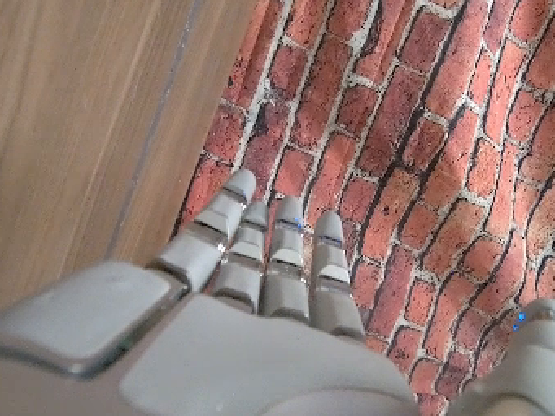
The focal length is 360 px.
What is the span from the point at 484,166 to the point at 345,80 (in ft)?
0.974

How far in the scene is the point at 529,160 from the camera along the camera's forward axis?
685 millimetres

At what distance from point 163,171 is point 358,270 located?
41.6 cm

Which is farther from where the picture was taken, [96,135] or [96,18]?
[96,135]

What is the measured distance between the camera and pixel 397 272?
728 millimetres

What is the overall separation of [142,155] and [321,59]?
0.394 m

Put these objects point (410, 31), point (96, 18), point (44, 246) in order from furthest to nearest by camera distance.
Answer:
1. point (410, 31)
2. point (44, 246)
3. point (96, 18)

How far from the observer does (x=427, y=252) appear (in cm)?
72.1

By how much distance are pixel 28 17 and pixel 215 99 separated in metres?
0.416

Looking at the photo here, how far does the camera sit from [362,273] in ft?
2.355

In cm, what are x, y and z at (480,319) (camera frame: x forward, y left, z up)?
(73.1, -44.7, -22.6)

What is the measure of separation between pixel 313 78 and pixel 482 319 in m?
0.586

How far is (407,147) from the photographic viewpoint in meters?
0.650

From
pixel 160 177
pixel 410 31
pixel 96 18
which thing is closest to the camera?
pixel 96 18

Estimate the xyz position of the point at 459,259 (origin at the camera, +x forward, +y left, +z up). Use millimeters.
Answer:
(694, -373, -97)

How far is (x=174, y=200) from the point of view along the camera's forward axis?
605 mm

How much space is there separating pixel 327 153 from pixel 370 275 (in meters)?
0.244

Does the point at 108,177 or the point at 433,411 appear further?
the point at 433,411

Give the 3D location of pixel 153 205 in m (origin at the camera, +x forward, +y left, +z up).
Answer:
(0.504, 0.160, 0.001)

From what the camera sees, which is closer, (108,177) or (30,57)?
(30,57)

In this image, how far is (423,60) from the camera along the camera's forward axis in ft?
2.023

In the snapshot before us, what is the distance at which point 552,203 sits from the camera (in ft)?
2.239

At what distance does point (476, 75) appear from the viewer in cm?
62.1
